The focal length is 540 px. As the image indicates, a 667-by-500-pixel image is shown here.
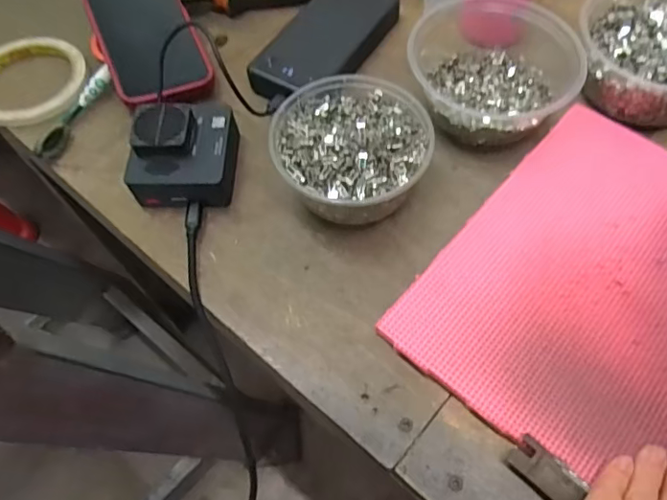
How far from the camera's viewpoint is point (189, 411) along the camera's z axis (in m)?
0.776

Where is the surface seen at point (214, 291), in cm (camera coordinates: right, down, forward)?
(-8.5, 3.0, 39.7)

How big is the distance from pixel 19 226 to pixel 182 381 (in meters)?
0.706

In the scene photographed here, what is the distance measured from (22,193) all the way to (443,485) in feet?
4.367

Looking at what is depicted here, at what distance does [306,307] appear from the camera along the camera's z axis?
38.7 cm

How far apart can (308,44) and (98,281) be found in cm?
70.5

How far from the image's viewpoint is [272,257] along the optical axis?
0.409 meters

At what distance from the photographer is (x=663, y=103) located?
0.407 meters

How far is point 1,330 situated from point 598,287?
1.571 feet

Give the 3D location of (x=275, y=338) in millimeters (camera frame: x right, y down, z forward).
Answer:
(-39, 62, 379)

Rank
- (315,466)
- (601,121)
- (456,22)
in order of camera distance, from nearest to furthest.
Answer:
(601,121), (456,22), (315,466)

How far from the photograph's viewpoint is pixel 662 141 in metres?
0.443

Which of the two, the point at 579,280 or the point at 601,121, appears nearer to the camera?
the point at 579,280

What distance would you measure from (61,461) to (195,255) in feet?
2.653

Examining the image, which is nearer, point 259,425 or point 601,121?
point 601,121

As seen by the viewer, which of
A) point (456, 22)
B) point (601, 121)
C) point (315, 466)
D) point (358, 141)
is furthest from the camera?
point (315, 466)

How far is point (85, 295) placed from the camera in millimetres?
1010

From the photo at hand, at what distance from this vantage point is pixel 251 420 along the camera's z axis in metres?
0.987

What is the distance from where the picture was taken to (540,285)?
365 millimetres

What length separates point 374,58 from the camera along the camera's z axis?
50.6 centimetres

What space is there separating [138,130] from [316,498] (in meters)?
0.775

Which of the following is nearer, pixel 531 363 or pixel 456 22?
pixel 531 363

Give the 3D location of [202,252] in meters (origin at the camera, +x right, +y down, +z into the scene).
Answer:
(-0.096, 0.002, 0.413)
